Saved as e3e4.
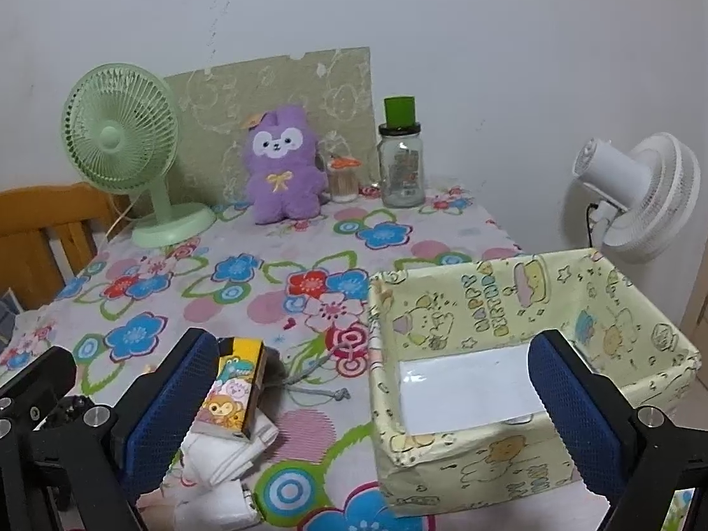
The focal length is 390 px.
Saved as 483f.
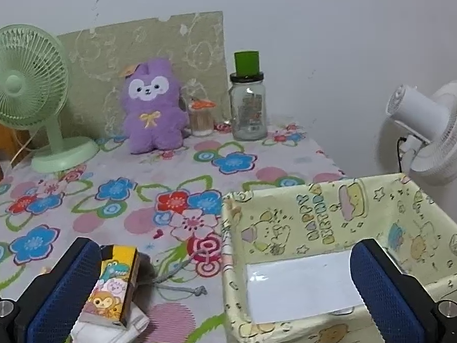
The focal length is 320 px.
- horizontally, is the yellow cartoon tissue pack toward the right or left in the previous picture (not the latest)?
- Left.
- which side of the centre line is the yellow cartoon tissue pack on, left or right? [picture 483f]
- Left.
